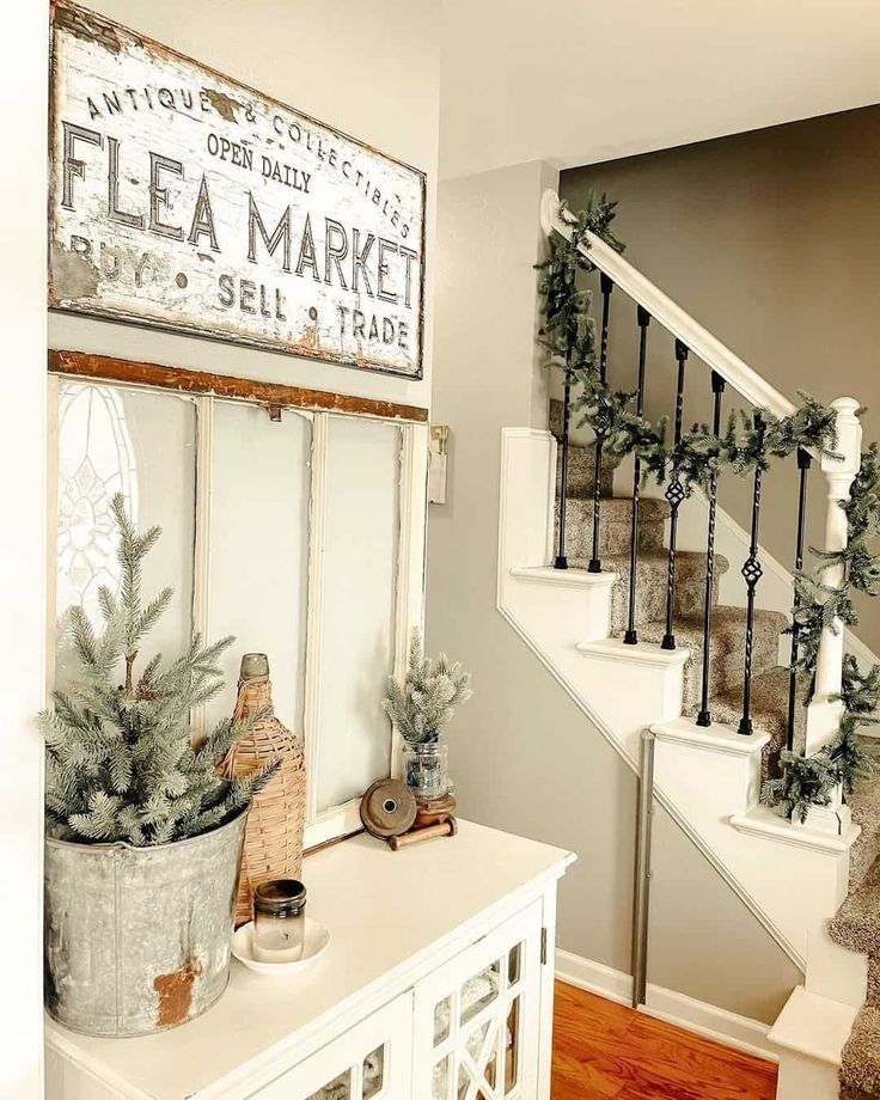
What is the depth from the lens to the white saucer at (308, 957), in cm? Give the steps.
Opposite edges: (231, 951), (329, 943)
Real span parallel to the image plane ≈ 14.0 cm
Span in pixels = √((329 - 231)² + (951 - 943)²) = 98 px
Focal length ≈ 900 px
Depth = focal length × real span / span in pixels = 900 × 14.0 / 98 = 128.6 cm
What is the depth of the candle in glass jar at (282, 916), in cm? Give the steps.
Opposite edges: (280, 878), (277, 963)
Real span parallel to the image plane ≈ 11.9 cm
Span in pixels = √((280 - 277)² + (963 - 878)²) = 85 px
Depth = focal length × real span / span in pixels = 900 × 11.9 / 85 = 126.0 cm
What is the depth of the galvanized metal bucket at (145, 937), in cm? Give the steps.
Opposite edges: (126, 845), (126, 1037)
Real span parallel to the image plane ≈ 22.9 cm
Span in pixels = 1037 - 845 = 192 px
Depth = focal length × real span / span in pixels = 900 × 22.9 / 192 = 107.3 cm
